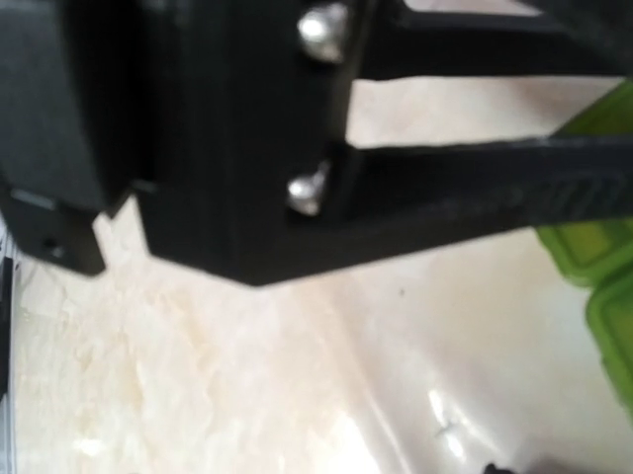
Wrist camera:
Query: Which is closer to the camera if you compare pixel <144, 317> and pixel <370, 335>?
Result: pixel <370, 335>
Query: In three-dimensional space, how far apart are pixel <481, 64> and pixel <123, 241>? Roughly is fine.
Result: 0.24 m
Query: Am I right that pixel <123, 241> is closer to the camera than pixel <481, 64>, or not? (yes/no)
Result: no
